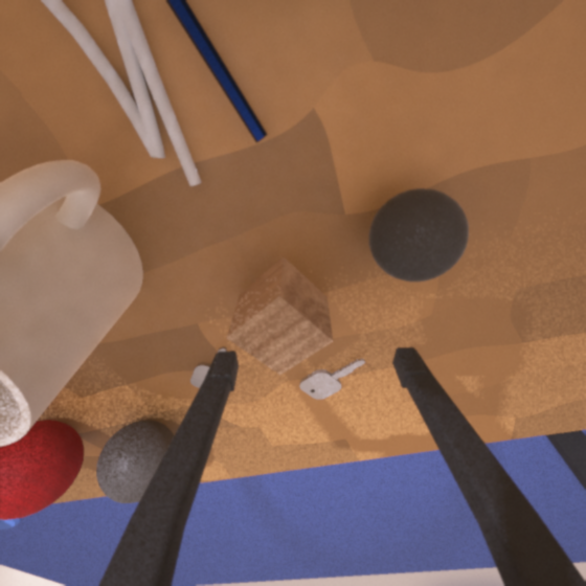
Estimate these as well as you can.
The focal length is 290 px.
The forward offset of the key @ <327, 380> from the gripper's fingertips along the gripper's axis is 0.04 meters.
With the gripper as reference, the ball @ <419, 234> sits to the right.
From the hand's current position, the key @ <327, 380> is to the right.
With the gripper as reference, the driver bit sits to the left.
